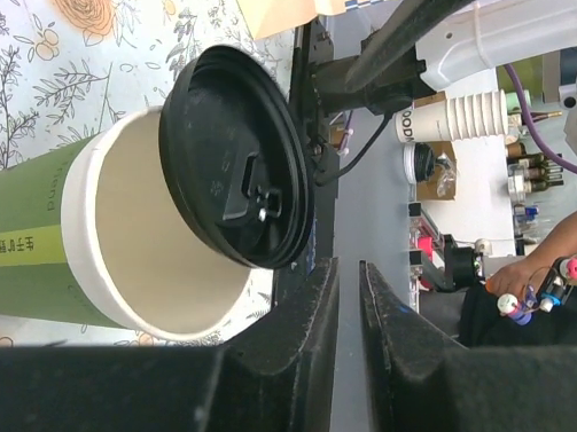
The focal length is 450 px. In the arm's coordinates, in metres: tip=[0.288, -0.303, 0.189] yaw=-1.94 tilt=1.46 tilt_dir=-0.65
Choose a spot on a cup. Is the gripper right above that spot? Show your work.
Cup: at (40, 248)
Spot straight below the gripper: (153, 290)
Error right in the picture ~ -0.045 m
Error up in the picture ~ 0.004 m
Picture right, in the arm's axes = (cos(yaw), sin(yaw)) = (cos(-1.94), sin(-1.94)) = (-0.361, -0.933)
Picture up, in the arm's axes = (-sin(yaw), cos(yaw)) = (0.933, -0.361)
Move = error right * picture right + error up * picture up = -0.045 * (-0.361, -0.933) + 0.004 * (0.933, -0.361) = (0.020, 0.041) m
Goal = tip + move = (0.288, -0.303) + (0.020, 0.041) = (0.308, -0.262) m
Length of the move = sqrt(0.020**2 + 0.041**2) = 0.046 m
Lined up (within 0.02 m)? 0.046 >= 0.02, so no
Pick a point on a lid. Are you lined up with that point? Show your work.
Lid: at (229, 156)
Spot straight below the gripper: (153, 290)
Error right in the picture ~ 0.001 m
Error up in the picture ~ 0.056 m
Picture right, in the arm's axes = (cos(yaw), sin(yaw)) = (cos(-1.94), sin(-1.94)) = (-0.361, -0.933)
Picture up, in the arm's axes = (-sin(yaw), cos(yaw)) = (0.933, -0.361)
Move = error right * picture right + error up * picture up = 0.001 * (-0.361, -0.933) + 0.056 * (0.933, -0.361) = (0.052, -0.021) m
Goal = tip + move = (0.288, -0.303) + (0.052, -0.021) = (0.340, -0.324) m
Length of the move = sqrt(0.052**2 + (-0.021)**2) = 0.056 m
Lined up (within 0.02 m)? 0.056 >= 0.02, so no
